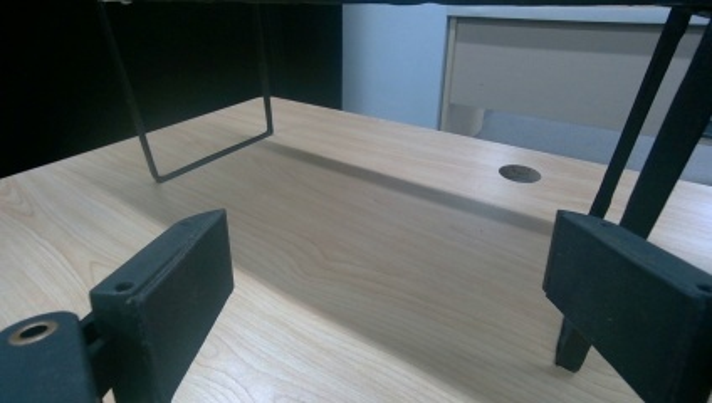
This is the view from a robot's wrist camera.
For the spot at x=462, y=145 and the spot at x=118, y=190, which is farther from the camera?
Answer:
That's the spot at x=462, y=145.
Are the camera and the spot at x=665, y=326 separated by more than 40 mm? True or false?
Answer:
True.
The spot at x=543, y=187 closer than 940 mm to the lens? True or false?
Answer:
True.
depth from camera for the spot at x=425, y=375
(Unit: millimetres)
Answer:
That's 283 mm.
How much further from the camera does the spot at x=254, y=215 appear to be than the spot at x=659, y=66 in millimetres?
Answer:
It's 226 mm farther away.
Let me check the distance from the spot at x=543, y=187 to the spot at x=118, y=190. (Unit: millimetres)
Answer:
About 628 mm, straight-line.
